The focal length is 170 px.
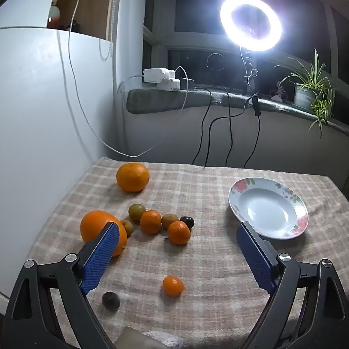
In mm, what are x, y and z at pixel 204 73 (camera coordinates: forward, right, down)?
(1101, 228, -787)

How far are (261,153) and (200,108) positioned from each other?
283 millimetres

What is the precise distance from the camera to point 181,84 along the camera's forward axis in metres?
0.484

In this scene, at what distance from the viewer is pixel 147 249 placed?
0.759 feet

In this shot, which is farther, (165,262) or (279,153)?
(279,153)

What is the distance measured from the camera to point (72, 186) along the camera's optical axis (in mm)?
360

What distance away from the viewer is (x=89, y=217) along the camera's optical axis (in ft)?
0.676

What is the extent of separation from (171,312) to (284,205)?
0.302 m

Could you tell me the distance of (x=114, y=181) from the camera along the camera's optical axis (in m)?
0.390

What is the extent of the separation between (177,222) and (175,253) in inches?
1.90

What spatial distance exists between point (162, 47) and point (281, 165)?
113.4 centimetres

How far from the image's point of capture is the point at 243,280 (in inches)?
7.15

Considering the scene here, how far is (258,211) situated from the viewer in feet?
0.975

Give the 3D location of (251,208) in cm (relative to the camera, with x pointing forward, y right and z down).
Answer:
(30.4, 15.5, 6.8)

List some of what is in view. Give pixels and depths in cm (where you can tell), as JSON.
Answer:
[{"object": "dark plum", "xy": [110, 301], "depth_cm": 14.1}, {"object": "large orange", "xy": [97, 229]}, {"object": "checked cloth", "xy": [207, 268], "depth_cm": 20.5}]

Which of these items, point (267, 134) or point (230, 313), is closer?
point (230, 313)

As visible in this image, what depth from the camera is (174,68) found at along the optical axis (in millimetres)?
1103

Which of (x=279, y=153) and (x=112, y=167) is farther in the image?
(x=279, y=153)
